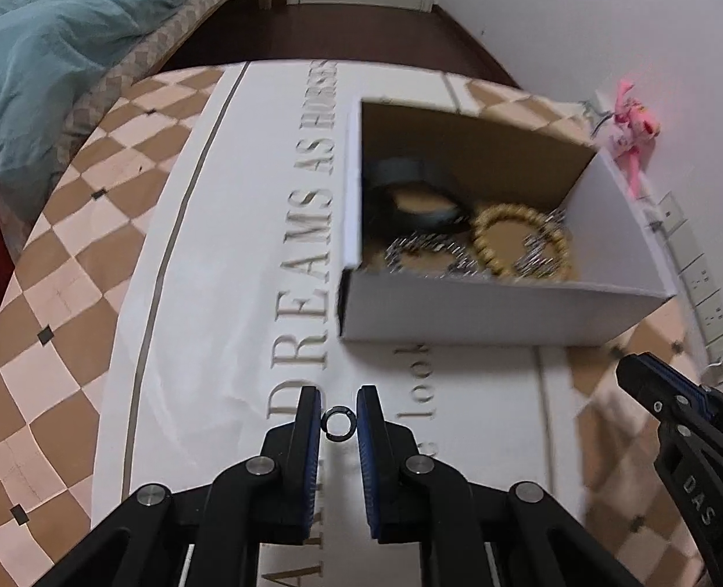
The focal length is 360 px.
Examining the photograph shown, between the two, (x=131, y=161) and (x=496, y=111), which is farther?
(x=496, y=111)

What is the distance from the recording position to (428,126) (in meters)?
0.199

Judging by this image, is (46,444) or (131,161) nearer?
(46,444)

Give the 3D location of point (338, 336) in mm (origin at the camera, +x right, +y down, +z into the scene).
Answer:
(-12, 23, 187)

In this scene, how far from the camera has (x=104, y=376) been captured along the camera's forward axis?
0.158 meters

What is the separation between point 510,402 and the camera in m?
0.180

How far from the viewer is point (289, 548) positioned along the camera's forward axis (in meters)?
0.132

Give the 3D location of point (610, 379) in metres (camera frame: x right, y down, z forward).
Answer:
(0.168, 0.055, 0.192)

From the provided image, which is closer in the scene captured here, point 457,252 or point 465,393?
point 465,393

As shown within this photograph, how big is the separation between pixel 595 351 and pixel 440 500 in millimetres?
198

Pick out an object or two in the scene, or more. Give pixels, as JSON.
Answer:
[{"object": "small ring", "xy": [337, 423]}]

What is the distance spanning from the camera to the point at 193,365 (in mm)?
170

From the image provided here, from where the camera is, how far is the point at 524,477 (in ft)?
0.523

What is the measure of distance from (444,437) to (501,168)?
0.581ft

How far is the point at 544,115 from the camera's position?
1.139 ft

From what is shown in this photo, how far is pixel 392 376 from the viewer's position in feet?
0.592

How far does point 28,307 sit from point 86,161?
0.499 feet

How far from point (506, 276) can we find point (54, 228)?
0.337 m
